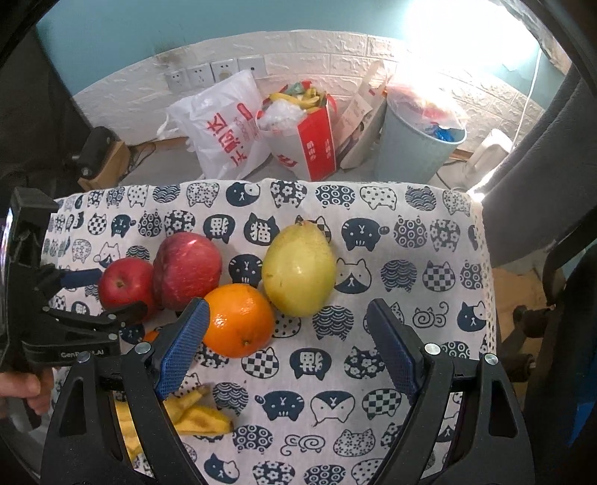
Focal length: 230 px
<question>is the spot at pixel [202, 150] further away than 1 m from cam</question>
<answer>No</answer>
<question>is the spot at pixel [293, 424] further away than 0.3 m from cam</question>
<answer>No</answer>
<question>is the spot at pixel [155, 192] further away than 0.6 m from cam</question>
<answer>No</answer>
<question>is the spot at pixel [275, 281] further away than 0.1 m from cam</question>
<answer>Yes</answer>
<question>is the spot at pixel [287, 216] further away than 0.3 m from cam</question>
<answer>No</answer>
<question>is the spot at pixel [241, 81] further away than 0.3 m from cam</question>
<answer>Yes</answer>
